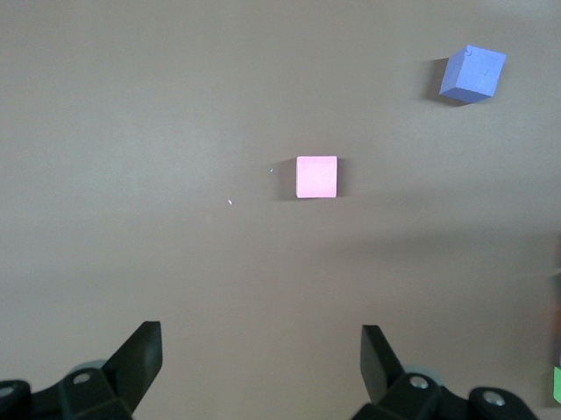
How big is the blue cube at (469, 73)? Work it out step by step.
True size ≈ 7.9 cm
Edges: (446, 67), (497, 81)
Apparent size = √((497 − 446)² + (81 − 67)²) = 53 px
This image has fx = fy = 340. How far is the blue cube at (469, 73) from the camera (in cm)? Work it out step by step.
Depth = focal length × true size / apparent size = 340 × 7.9 / 53 = 50.7 cm
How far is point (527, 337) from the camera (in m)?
0.612
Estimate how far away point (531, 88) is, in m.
0.557
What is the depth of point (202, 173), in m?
0.579
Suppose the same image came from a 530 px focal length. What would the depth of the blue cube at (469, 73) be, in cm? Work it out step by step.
Depth = focal length × true size / apparent size = 530 × 7.9 / 53 = 79.0 cm
